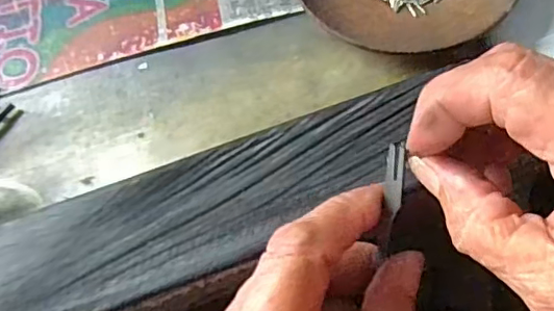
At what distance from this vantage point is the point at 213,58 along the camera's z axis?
0.989 feet

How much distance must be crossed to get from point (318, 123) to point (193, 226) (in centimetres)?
6.5

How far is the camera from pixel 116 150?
294mm

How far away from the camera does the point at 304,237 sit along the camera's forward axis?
172 mm

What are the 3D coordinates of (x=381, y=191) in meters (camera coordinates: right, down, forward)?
(0.034, 0.012, 0.191)

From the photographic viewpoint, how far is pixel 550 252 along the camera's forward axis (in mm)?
151

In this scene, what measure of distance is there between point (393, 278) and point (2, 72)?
0.756 ft

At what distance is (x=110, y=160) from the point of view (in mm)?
292

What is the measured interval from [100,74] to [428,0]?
16.3 centimetres

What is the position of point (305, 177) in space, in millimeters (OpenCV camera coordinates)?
(13, 9, 257)

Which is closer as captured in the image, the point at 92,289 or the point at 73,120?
the point at 92,289

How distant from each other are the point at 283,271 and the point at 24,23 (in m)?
0.238

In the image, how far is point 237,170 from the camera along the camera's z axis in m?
0.265

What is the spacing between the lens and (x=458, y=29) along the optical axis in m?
0.258

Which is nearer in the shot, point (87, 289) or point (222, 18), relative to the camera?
point (87, 289)

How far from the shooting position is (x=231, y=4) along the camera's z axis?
30.8 centimetres

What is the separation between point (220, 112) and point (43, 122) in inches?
3.34

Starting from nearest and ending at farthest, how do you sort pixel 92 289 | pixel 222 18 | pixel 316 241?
1. pixel 316 241
2. pixel 92 289
3. pixel 222 18

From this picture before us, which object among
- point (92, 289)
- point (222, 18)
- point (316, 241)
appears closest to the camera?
point (316, 241)

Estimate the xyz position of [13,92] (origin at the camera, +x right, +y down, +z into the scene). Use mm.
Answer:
(-122, -33, 320)

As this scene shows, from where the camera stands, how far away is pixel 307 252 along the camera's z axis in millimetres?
170

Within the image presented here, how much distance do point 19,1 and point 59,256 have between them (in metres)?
0.153
